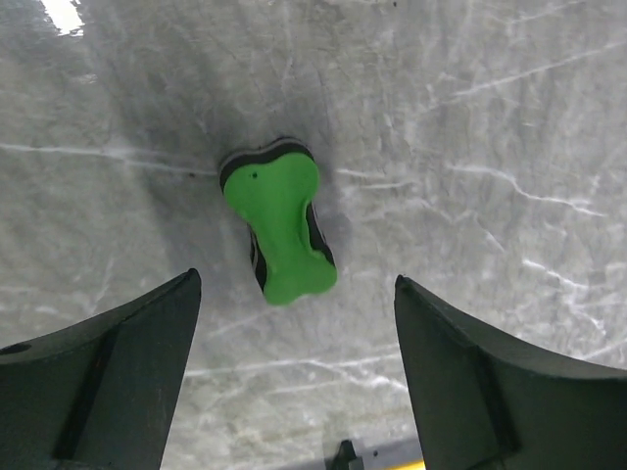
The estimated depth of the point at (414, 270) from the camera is twenty-two centimetres.
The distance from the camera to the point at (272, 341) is twenty-two centimetres.
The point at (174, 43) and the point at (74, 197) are seven centimetres apart.
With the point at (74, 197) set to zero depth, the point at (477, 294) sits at ten centimetres.
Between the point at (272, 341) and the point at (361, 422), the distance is fourteen centimetres.
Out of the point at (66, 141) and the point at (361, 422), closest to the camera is the point at (66, 141).
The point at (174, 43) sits twelve centimetres from the camera.
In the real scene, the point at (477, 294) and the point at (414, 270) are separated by six centimetres, point to point.
